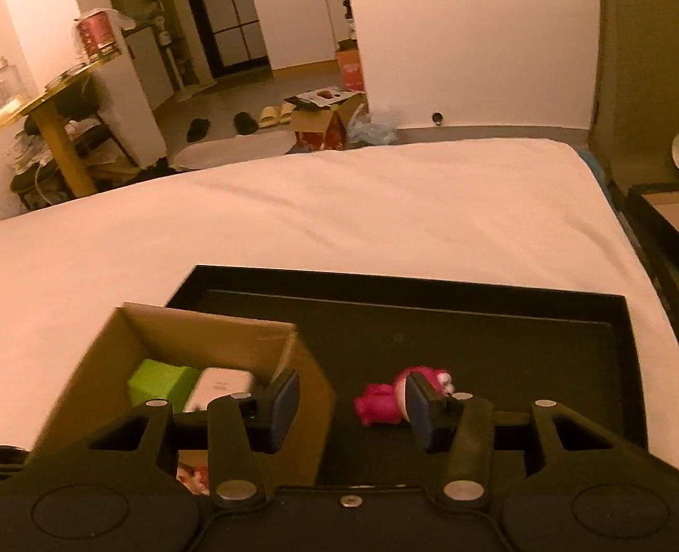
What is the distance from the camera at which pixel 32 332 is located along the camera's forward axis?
0.424m

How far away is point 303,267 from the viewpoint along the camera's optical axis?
1.325ft

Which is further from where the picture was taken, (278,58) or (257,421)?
(278,58)

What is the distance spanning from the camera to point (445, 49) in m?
1.205

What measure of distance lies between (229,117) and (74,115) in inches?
38.82

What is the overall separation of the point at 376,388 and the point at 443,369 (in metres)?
0.049

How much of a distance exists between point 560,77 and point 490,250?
1303 millimetres

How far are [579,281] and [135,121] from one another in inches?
77.74

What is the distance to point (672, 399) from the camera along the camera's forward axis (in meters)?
0.200

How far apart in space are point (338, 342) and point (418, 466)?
12.7 cm

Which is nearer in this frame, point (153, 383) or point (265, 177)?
point (153, 383)

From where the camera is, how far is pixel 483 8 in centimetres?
105.5

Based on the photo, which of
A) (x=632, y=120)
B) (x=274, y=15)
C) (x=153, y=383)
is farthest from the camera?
(x=274, y=15)

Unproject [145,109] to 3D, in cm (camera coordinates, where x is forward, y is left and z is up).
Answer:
(170.1, 101.0, 86.5)

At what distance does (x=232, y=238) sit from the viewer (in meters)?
0.468

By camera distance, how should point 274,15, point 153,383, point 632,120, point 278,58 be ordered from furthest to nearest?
point 278,58
point 274,15
point 632,120
point 153,383

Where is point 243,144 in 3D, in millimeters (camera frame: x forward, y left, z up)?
(1745, 463, 629)

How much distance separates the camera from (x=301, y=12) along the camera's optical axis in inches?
83.36

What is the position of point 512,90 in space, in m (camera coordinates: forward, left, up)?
(1.264, -0.658, 0.721)

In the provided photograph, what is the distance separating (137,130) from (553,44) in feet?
6.208

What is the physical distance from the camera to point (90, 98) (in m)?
1.299

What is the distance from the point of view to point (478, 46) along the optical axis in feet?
3.843

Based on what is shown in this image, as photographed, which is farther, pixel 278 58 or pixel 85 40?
pixel 278 58
